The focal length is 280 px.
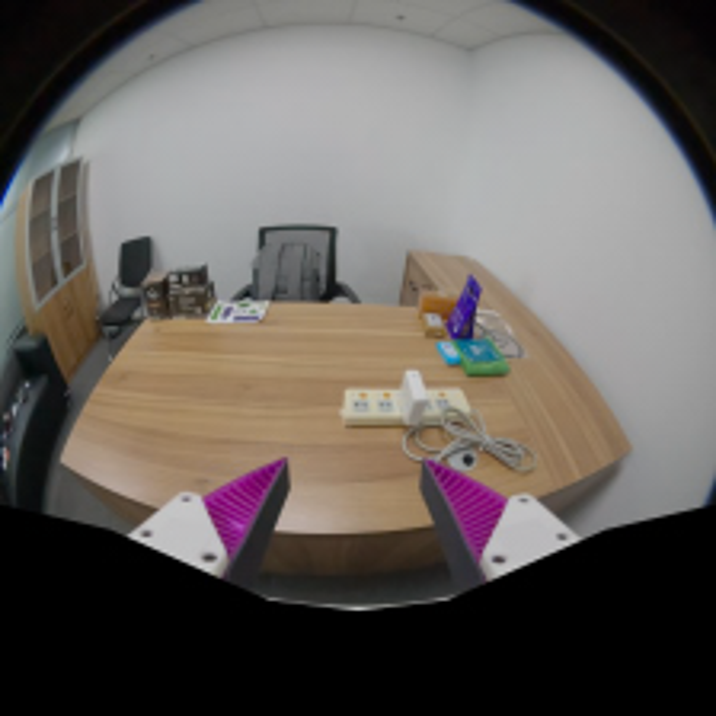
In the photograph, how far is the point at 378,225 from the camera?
5.839 feet

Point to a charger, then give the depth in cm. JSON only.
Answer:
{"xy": [413, 391], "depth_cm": 47.3}

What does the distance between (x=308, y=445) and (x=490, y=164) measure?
1.731 metres

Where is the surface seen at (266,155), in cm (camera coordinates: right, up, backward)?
(-58.4, 128.8, -136.1)

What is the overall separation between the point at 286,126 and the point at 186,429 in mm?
1780

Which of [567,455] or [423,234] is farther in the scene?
[423,234]

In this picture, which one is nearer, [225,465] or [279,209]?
[225,465]

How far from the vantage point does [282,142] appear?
1.322m

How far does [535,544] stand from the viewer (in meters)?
0.059

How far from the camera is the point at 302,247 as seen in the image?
1.239 m

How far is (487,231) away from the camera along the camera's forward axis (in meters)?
1.402

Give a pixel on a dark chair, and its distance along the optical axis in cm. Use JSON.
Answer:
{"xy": [135, 270], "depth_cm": 152.6}

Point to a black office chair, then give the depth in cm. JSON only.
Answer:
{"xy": [334, 263], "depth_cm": 137.3}

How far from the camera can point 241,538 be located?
0.076 meters

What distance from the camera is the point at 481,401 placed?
2.062 ft

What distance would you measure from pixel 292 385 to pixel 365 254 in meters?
1.526

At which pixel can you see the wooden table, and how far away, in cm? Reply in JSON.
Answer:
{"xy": [225, 401], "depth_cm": 55.0}

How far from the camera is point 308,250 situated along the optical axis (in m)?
1.254

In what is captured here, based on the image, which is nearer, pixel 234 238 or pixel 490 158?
pixel 490 158

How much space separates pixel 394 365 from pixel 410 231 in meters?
1.473

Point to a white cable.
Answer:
[455,445]

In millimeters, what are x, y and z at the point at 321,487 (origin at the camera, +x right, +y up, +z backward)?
(-62, -217, -429)

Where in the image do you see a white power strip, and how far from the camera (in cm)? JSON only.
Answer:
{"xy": [381, 407], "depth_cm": 54.5}
